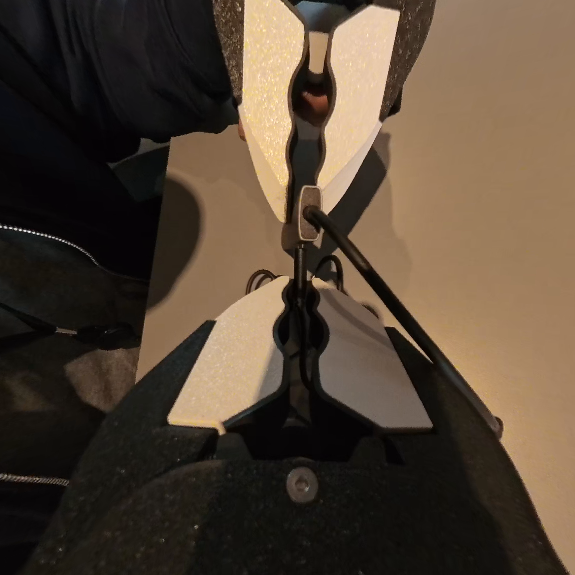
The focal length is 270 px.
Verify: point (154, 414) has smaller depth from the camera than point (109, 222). yes
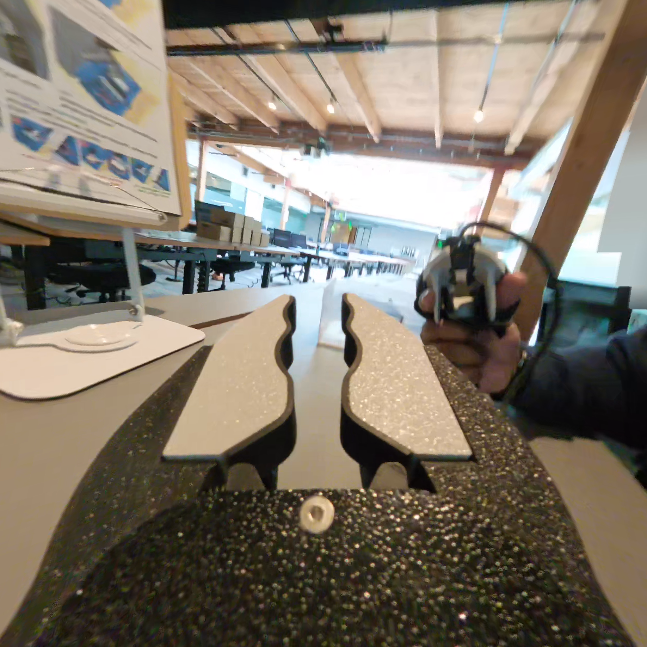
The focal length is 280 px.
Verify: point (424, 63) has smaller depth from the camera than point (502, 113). yes
